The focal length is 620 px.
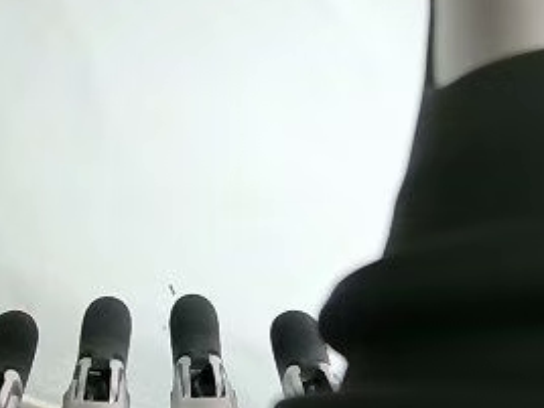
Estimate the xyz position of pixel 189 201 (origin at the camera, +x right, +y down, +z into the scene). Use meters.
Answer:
(-0.047, -0.001, 0.357)

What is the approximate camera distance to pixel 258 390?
1.108ft

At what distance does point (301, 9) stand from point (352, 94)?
103mm

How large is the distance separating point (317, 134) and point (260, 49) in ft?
0.282

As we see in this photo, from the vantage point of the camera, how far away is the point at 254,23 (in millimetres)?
542

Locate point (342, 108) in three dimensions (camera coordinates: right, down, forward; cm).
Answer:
(6.1, -8.6, 57.1)

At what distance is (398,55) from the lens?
28.47 inches

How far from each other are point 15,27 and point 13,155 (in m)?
0.088

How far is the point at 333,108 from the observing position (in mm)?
561

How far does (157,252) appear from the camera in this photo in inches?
12.71

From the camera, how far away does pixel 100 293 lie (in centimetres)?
29.0

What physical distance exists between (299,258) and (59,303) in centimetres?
17.3

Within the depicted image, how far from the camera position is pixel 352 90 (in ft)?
1.989

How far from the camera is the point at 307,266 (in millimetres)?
412

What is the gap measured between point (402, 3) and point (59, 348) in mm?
631

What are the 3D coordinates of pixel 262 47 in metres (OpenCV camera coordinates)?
(-0.007, -0.132, 0.525)

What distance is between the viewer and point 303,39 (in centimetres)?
59.2

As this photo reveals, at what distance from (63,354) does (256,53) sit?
0.317 meters
